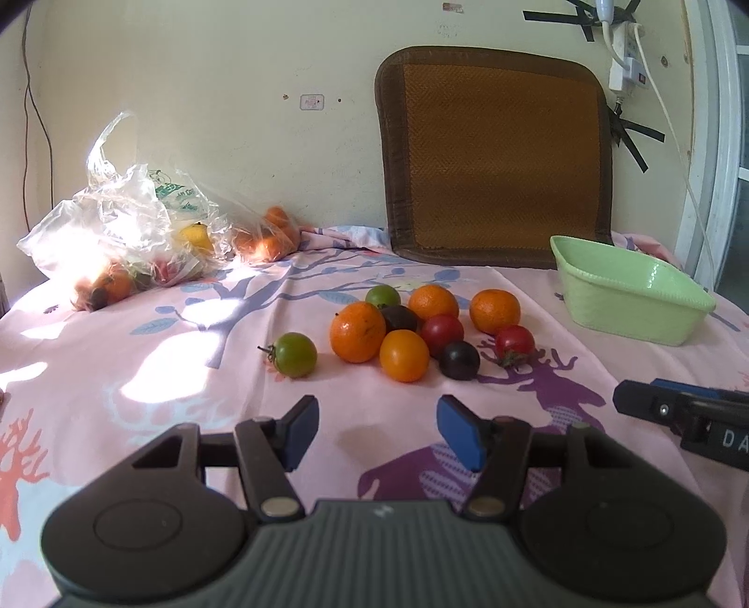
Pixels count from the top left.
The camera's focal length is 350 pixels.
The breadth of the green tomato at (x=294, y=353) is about 2.8 cm.
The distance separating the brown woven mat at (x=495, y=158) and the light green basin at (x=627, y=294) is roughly 30.3 cm.
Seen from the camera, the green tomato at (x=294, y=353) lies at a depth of 20.0 cm.
